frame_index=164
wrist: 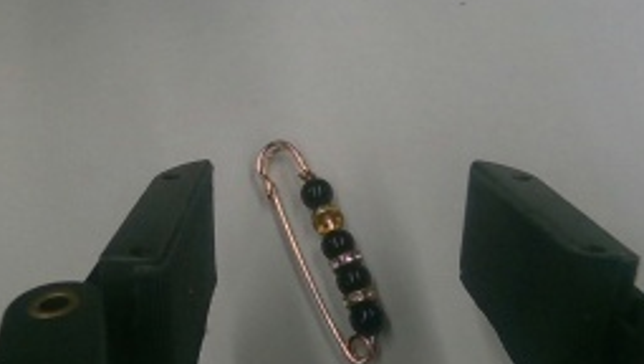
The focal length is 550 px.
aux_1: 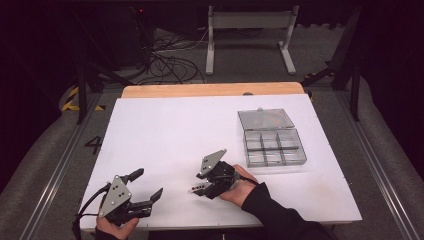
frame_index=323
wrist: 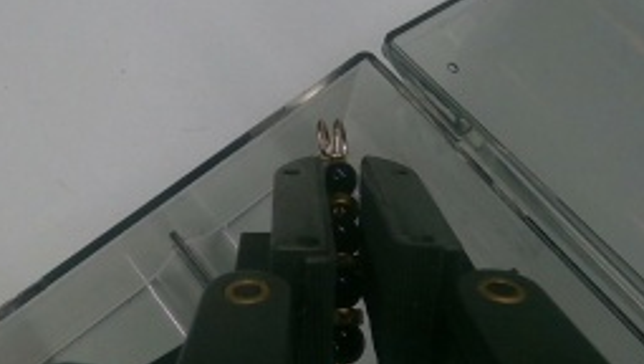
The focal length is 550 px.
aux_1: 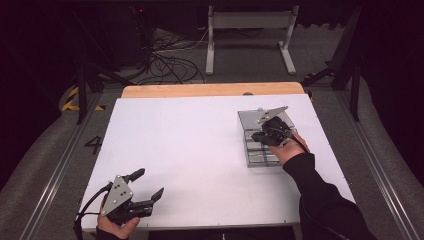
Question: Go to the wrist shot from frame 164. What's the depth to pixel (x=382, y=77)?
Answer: approx. 15.1cm

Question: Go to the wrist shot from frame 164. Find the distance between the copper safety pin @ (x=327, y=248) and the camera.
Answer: approx. 12.6cm

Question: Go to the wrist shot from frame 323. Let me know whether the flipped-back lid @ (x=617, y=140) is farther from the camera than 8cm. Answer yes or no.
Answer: yes

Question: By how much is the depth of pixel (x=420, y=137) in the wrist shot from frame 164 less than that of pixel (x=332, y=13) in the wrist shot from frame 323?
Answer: 4.5cm

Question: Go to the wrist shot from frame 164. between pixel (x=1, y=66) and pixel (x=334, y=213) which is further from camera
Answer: pixel (x=1, y=66)

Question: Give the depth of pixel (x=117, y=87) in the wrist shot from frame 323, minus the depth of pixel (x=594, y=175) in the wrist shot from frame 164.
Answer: 3.0cm

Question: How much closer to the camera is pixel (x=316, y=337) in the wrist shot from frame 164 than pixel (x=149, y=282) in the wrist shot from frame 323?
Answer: 2.6cm

